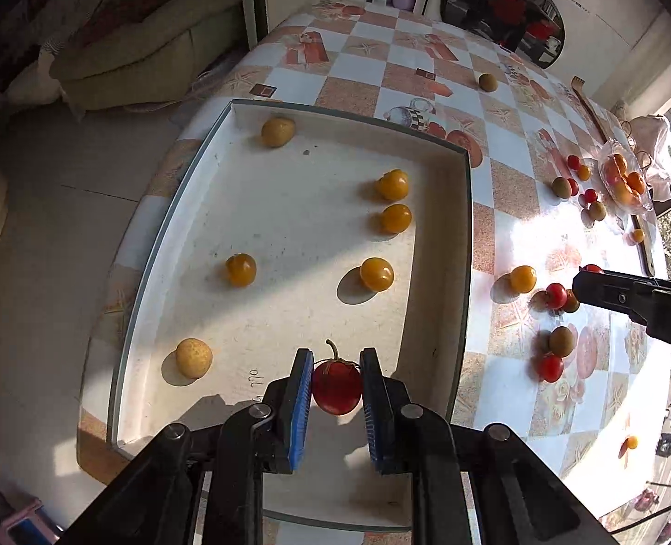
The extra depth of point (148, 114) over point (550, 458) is seventy-nine centimetres.
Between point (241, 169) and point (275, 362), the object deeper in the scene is point (241, 169).
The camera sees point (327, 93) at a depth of twenty-six centimetres.
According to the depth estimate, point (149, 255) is sixteen centimetres from the camera.
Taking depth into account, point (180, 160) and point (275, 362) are twenty centimetres apart.
